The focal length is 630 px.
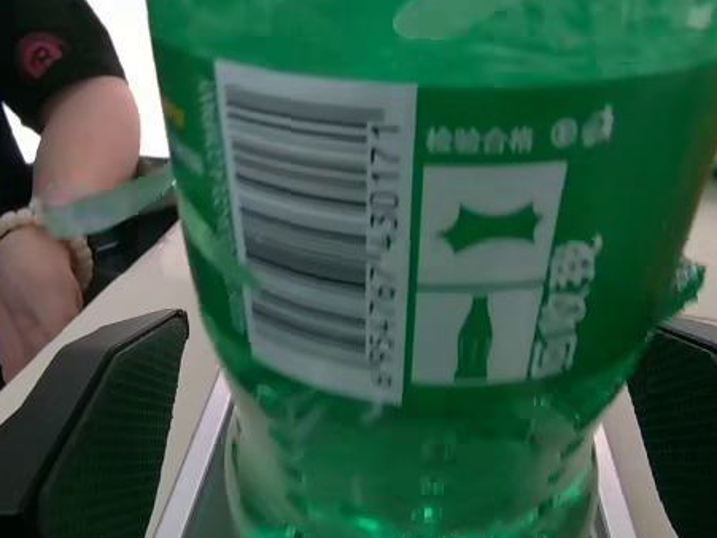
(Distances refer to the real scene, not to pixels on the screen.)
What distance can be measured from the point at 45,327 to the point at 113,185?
0.566 ft

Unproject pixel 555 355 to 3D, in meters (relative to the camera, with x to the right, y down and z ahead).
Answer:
(0.022, 0.010, 0.070)

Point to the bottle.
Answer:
(445, 201)

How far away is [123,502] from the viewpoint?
71 mm

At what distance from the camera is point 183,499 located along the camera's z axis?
0.417ft

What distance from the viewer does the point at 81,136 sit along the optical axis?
0.537 metres

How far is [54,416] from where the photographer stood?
0.207 feet

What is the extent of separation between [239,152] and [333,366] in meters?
0.025

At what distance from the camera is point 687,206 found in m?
0.070

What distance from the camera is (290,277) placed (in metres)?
0.065

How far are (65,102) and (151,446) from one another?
0.566 meters

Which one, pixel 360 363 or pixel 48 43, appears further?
pixel 48 43

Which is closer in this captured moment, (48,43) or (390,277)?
(390,277)

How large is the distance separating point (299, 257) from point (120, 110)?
586 millimetres

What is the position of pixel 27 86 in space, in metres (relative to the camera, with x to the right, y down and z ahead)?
(-0.307, -0.170, 0.570)

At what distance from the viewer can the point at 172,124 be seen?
0.068 meters

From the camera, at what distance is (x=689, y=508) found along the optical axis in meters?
0.080
